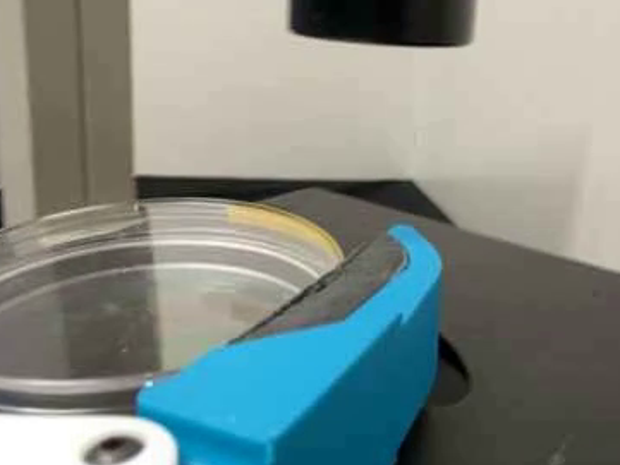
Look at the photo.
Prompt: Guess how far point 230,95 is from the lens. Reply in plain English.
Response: About 834 mm.

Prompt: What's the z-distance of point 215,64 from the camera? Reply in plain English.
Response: About 818 mm.

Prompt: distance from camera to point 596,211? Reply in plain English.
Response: Approximately 512 mm.

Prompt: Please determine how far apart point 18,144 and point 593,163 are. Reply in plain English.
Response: I get 371 mm.

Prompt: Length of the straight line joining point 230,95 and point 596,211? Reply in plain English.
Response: Looks like 447 mm.

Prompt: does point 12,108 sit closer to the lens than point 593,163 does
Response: yes

